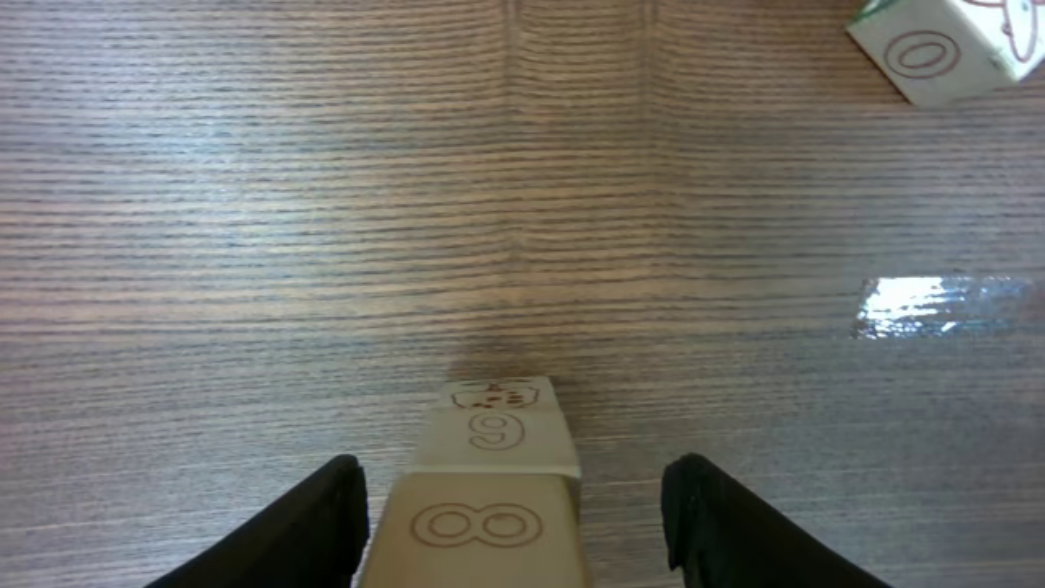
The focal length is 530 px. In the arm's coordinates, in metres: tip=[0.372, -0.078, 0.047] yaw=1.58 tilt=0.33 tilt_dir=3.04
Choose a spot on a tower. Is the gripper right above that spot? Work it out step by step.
Tower: pixel (492, 526)
Where the gripper would land: (518, 483)
Offset right in the picture ≈ -0.005 m
Offset up in the picture ≈ 0.000 m
Picture right, in the arm's axes = (cos(yaw), sin(yaw)) = (cos(1.58), sin(1.58)) = (-0.009, 1.000)
Picture up, in the arm's axes = (-sin(yaw), cos(yaw)) = (-1.000, -0.009)
Move = offset right * picture right + offset up * picture up = -0.005 * (-0.009, 1.000) + 0.000 * (-1.000, -0.009) = (0.000, -0.005) m
New position = tip + move = (0.372, -0.078) + (0.000, -0.005) = (0.372, -0.083) m
Length of the move = sqrt(0.000^2 + (-0.005)^2) = 0.005 m
Lined up (within 0.02 m)? 0.005 < 0.02, so yes
